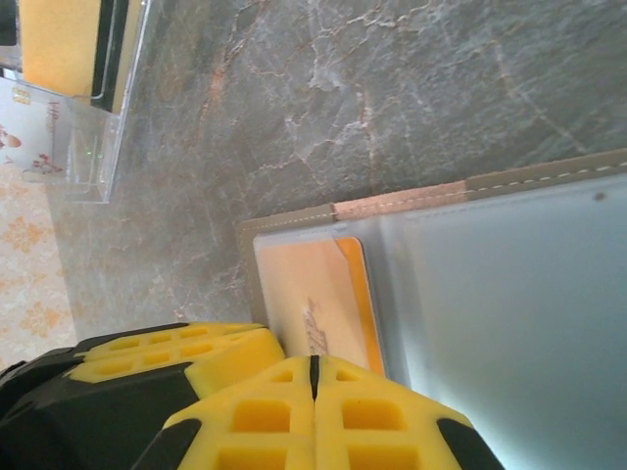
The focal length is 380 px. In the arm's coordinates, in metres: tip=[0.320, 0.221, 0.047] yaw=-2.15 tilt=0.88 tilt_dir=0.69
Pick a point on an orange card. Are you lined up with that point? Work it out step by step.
Orange card: at (313, 304)
Where the gripper would land if lowered straight down: (378, 345)
Offset right in the image ≈ -0.029 m
Offset up in the image ≈ 0.004 m
Image right, in the arm's axes = (cos(yaw), sin(yaw)) = (cos(-2.15), sin(-2.15)) = (-0.547, -0.837)
Image up, in the arm's axes = (-sin(yaw), cos(yaw)) = (0.837, -0.547)
Move = offset right · image right + offset up · image up = -0.029 · (-0.547, -0.837) + 0.004 · (0.837, -0.547) = (0.019, 0.022) m
Goal = tip + move = (0.320, 0.221) + (0.019, 0.022) = (0.339, 0.243) m
Length of the move = √(0.019² + 0.022²) = 0.029 m
Lined up (within 0.02 m)? 0.029 ≥ 0.02, so no
